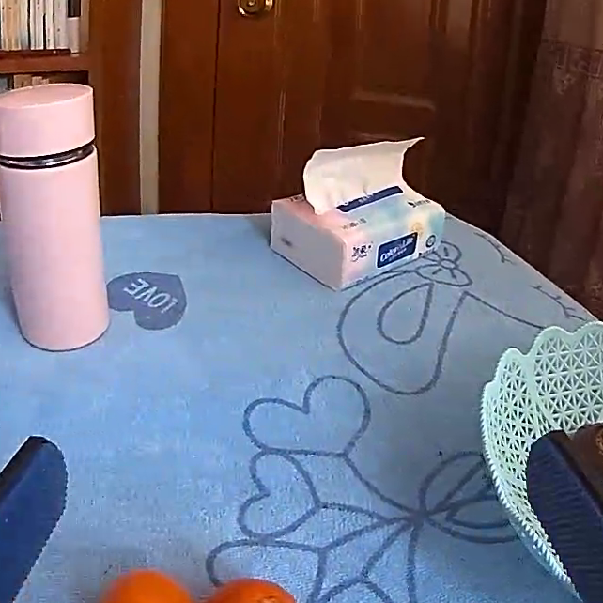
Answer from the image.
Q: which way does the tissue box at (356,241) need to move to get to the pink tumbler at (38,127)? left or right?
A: left
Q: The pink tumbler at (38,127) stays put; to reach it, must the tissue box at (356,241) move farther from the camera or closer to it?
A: closer
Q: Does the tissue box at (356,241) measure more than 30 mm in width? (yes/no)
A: Yes.
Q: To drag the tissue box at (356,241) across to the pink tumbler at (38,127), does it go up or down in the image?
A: up
